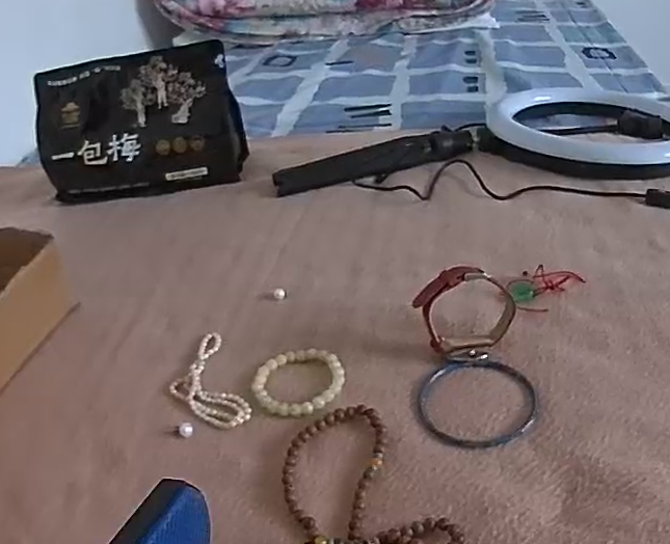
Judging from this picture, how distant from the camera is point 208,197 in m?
0.654

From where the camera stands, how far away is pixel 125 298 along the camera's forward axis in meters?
0.516

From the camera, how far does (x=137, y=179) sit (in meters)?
0.677

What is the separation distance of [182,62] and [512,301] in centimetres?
43.0

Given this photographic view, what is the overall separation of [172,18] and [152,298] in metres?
0.965

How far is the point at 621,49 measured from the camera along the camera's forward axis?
3.456ft

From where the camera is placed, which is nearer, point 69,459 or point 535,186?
point 69,459

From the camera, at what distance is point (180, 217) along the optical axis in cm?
62.8

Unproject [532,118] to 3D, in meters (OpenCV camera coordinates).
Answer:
(0.238, -0.192, 0.746)

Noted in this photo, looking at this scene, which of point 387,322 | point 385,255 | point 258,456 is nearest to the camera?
point 258,456

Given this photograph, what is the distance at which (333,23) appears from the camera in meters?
1.253

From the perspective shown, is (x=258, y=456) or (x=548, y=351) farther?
(x=548, y=351)

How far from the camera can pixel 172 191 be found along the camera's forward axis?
0.682 meters

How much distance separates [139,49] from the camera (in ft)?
4.271

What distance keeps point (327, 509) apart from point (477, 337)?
0.505 ft

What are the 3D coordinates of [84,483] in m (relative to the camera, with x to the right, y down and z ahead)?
(-0.157, 0.123, 0.354)

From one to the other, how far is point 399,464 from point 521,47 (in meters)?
0.970

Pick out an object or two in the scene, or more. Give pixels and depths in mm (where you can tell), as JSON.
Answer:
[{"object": "white ring light", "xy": [596, 131]}, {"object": "black snack bag", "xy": [132, 137], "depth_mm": 662}]
